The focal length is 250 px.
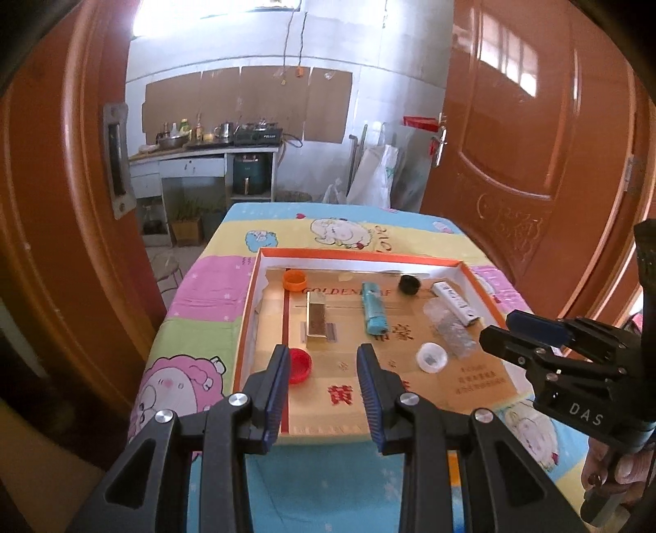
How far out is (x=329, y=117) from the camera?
171.1cm

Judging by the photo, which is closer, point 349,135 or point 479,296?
point 479,296

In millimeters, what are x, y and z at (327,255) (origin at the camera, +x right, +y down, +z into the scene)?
(2, -39, 324)

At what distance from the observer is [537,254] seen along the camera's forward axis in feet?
1.65

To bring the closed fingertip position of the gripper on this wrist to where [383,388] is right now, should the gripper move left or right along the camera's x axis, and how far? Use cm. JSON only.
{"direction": "right", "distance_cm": 2.1}

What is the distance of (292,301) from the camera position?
0.927ft

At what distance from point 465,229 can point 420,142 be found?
1299mm

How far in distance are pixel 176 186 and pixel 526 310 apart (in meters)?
2.09

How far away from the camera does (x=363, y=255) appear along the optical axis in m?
0.33

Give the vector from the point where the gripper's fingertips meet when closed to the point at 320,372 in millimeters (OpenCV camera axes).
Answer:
(-4, 42, 85)

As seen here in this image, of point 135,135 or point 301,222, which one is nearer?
point 301,222

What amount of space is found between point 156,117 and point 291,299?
2.33 m

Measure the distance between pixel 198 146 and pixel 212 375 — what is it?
5.517ft

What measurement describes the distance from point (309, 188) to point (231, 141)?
0.81 metres

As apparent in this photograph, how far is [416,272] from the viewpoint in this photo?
349 millimetres

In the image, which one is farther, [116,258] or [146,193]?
[146,193]

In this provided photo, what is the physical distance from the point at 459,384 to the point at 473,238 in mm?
740

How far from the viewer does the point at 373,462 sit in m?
0.15

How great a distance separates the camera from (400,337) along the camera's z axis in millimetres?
256

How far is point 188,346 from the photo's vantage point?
21.4 cm

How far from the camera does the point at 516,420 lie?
179 mm

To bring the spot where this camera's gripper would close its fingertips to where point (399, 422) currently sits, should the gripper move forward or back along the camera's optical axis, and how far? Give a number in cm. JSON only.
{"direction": "back", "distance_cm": 5.9}

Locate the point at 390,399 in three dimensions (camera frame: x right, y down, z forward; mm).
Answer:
(22, 39, 79)

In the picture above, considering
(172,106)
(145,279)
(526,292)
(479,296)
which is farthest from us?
(172,106)

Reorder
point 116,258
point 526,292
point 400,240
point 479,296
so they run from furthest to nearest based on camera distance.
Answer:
1. point 526,292
2. point 400,240
3. point 479,296
4. point 116,258

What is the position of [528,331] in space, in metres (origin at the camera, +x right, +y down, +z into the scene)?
(0.159, 0.035, 0.148)

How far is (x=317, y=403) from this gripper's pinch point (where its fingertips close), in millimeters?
88
